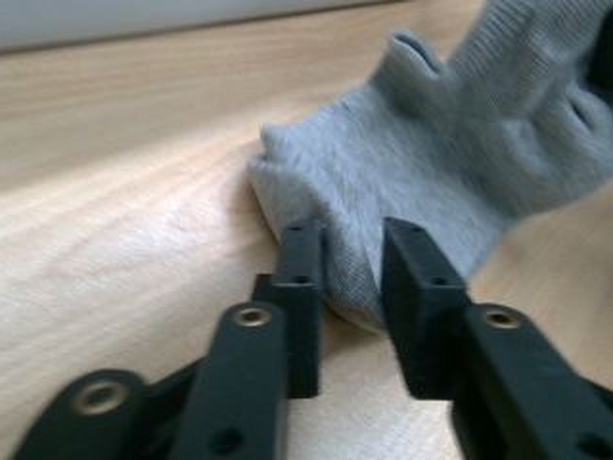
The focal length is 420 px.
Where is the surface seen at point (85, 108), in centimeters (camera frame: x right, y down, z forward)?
(-6.3, -3.5, 11.9)

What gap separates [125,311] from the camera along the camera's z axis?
0.312 feet

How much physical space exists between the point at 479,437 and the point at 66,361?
0.080 meters

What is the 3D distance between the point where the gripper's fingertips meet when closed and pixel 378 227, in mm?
13

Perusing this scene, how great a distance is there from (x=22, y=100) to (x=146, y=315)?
6.9 cm

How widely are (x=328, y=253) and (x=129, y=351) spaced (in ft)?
0.162

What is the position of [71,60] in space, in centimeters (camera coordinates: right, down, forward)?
(-7.1, -5.1, 12.5)

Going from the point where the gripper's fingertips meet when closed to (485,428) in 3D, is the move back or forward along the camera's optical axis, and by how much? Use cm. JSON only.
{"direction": "back", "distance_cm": 5.0}

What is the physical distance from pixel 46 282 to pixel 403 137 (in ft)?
0.361

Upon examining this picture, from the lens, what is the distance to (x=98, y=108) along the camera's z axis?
0.120 meters

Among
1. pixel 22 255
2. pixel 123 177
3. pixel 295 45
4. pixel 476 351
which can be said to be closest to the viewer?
pixel 476 351

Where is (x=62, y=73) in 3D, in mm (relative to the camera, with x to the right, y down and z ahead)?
(-71, -46, 122)

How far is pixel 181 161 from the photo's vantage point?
122mm

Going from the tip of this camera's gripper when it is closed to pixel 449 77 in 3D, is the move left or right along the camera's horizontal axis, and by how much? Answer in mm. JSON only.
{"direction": "right", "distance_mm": 30}

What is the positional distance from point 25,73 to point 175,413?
10.7 centimetres

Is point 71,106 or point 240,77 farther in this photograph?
point 240,77

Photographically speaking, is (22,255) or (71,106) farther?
(71,106)

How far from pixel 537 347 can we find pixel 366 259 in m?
0.044

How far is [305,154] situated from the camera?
0.393 feet

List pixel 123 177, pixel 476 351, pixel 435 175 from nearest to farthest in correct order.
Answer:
pixel 476 351 < pixel 123 177 < pixel 435 175

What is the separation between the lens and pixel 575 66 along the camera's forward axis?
0.100 metres

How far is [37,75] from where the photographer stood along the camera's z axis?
4.64 inches

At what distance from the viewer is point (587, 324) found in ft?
0.523

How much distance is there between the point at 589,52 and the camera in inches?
3.89

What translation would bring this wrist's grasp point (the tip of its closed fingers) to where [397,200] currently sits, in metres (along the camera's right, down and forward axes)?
(0.017, -0.017, 0.015)

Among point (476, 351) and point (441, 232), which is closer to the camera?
point (476, 351)

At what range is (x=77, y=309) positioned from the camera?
0.299ft
